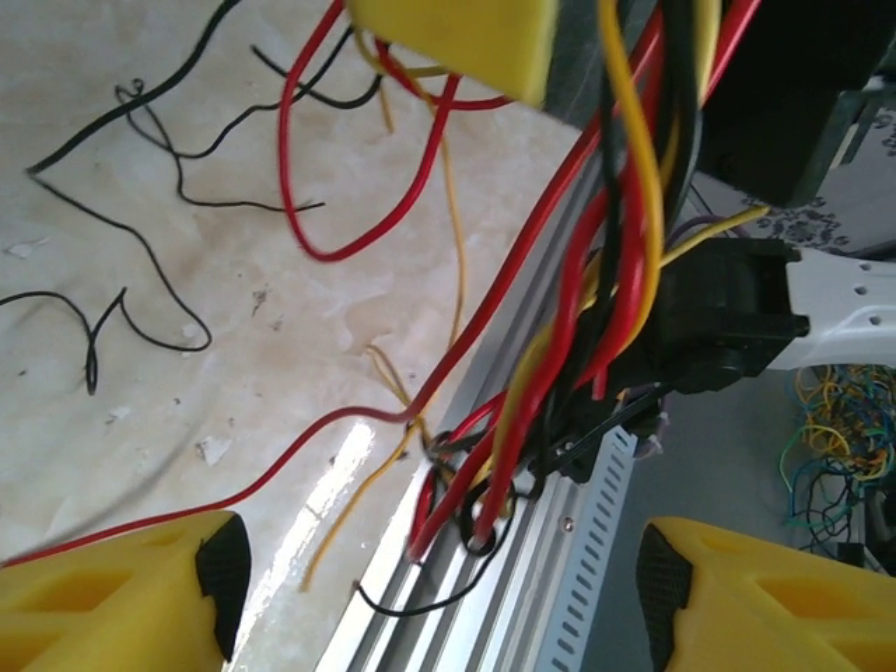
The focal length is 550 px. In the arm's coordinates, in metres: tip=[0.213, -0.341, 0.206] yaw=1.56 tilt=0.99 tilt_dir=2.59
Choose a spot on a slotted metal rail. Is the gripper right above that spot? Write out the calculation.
Slotted metal rail: at (588, 532)
Where the gripper would land: (169, 537)
Error right in the picture ≈ 0.278 m
Error up in the picture ≈ 0.005 m
Picture right, in the arm's axes = (cos(yaw), sin(yaw)) = (cos(1.56), sin(1.56)) = (0.011, 1.000)
Picture up, in the arm's axes = (-sin(yaw), cos(yaw)) = (-1.000, 0.011)
Move = error right × picture right + error up × picture up = 0.278 × (0.011, 1.000) + 0.005 × (-1.000, 0.011) = (-0.002, 0.278) m
Goal = tip + move = (0.213, -0.341) + (-0.002, 0.278) = (0.211, -0.063) m
Distance to move = √((-0.002)² + 0.278²) = 0.278 m
Lined up (within 0.02 m)? 0.278 ≥ 0.02, so no
